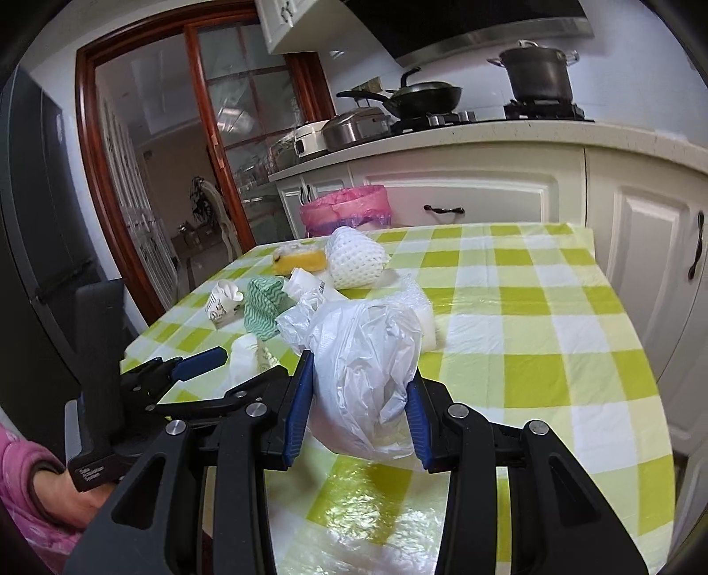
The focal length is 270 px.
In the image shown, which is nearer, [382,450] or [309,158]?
[382,450]

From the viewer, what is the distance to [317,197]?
3.866ft

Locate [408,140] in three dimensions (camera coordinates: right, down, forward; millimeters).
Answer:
(131, -383, 607)

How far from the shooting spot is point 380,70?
111.8 centimetres

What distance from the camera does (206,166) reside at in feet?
15.005

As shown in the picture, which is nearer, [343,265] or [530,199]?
[343,265]

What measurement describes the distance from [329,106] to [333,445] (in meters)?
1.970

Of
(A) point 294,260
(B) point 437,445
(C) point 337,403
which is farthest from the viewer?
(A) point 294,260

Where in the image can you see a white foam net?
(356, 257)

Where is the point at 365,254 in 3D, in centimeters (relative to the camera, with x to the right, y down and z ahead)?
(1.2, -4.9, 34.7)

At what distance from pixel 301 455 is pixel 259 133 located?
183.2 centimetres

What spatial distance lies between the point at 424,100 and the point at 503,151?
1.499 ft

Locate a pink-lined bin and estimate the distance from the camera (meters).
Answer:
(344,212), 0.643 meters

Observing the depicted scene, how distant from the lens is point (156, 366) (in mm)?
178

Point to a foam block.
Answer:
(421, 310)

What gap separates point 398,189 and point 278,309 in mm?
591

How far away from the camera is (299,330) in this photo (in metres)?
0.128

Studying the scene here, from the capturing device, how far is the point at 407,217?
0.791 m

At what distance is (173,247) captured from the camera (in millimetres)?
4571

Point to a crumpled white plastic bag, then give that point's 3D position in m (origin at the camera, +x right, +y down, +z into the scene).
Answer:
[367,376], at (0.004, 0.031, 0.096)

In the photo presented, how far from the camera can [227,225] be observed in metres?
2.626
